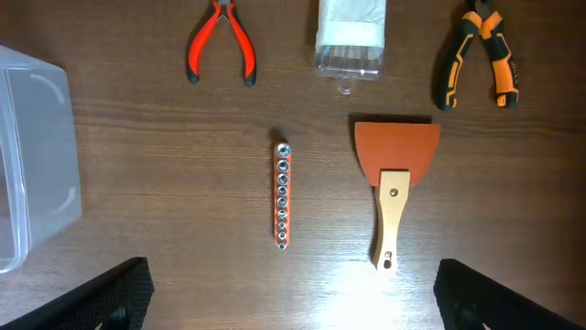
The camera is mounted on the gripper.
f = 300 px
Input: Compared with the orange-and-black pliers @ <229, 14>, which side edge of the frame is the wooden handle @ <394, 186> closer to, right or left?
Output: right
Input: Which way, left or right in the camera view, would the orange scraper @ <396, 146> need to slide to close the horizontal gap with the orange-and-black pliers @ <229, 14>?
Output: left
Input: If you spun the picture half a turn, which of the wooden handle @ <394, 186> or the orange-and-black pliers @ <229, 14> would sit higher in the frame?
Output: the wooden handle
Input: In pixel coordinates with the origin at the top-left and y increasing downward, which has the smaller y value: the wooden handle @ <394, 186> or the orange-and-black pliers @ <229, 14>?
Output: the orange-and-black pliers
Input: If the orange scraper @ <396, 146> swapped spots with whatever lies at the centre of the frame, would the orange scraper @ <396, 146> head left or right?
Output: left
